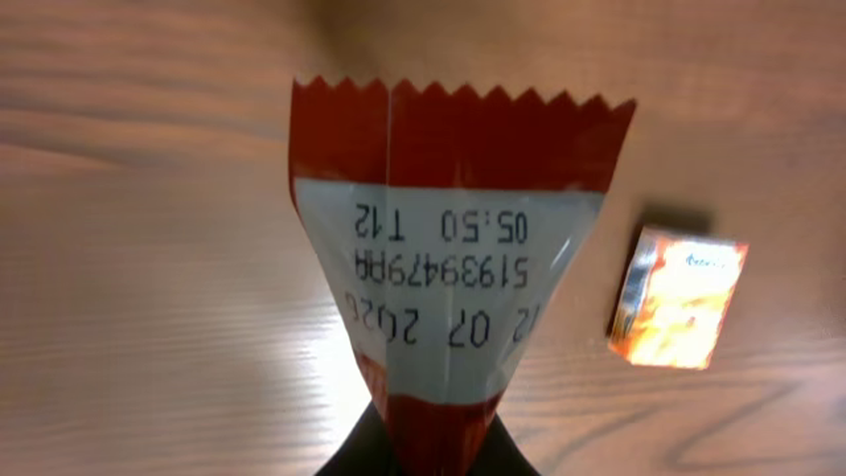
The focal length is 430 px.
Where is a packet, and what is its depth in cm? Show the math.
Location: (685, 266)
Edge pixels: (653, 364), (695, 236)
Apparent span = √((695 − 653)² + (364 − 236)²) = 135 px
Physical span ≈ 7.5 cm
Distance = focal length × physical span / apparent span = 430 × 7.5 / 135 = 23.9 cm
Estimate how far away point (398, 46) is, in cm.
20.3
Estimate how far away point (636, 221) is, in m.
0.245
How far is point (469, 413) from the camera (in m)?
0.060
